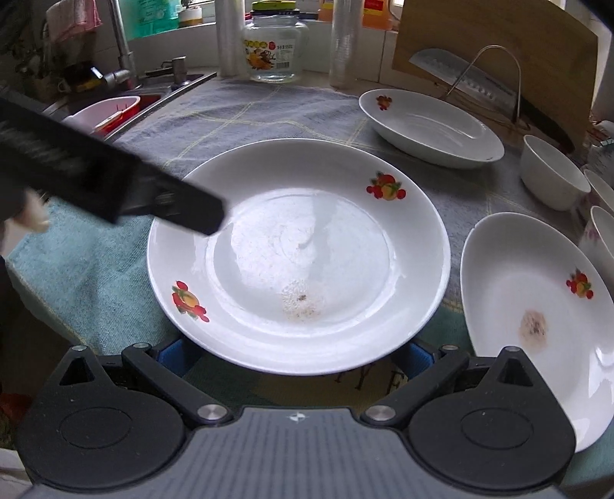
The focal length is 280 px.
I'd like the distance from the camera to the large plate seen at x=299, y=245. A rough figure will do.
It's about 185 mm away.
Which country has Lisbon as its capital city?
Lisbon is the capital of Portugal.
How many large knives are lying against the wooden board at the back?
One knife
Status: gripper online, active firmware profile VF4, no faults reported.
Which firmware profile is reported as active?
The active firmware profile is VF4.
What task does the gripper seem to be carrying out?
It seems to be handling a white plate with fruit decorations above a cloth-covered counter.
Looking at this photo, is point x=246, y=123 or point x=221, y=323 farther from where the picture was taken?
Probably point x=246, y=123.
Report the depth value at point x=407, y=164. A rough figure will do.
257 mm from the camera.
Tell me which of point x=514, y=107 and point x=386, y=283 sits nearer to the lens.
Point x=386, y=283 is nearer.
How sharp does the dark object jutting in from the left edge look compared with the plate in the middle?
The dark object on the left is blurry, while the plate in the middle looks sharper.
